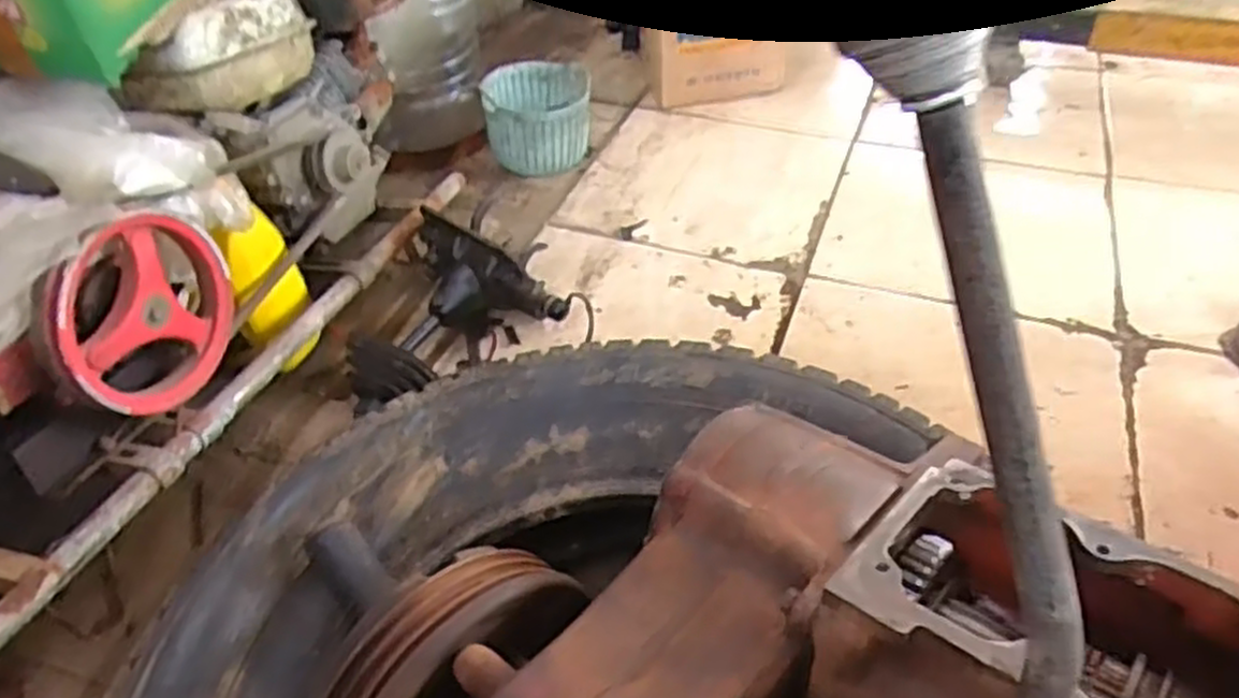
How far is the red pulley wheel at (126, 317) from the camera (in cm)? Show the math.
Endpoints: (136, 211), (136, 417)
True span ≈ 19.3 cm
Span in pixels = 417 - 211 = 206 px
Focal length ≈ 830 px
Distance from the camera = focal length * true span / span in pixels = 830 * 19.3 / 206 = 77.8 cm
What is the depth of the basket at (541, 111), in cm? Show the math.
Endpoints: (535, 60), (535, 177)
True span ≈ 19.6 cm
Span in pixels = 177 - 60 = 117 px
Distance from the camera = focal length * true span / span in pixels = 830 * 19.6 / 117 = 139.0 cm
